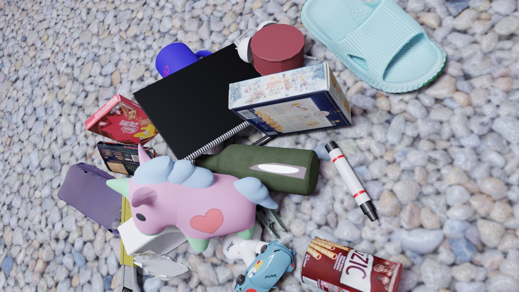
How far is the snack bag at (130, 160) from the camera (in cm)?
74.4
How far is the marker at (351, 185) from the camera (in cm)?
56.5
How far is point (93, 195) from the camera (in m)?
0.73
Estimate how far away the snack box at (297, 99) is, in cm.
55.4
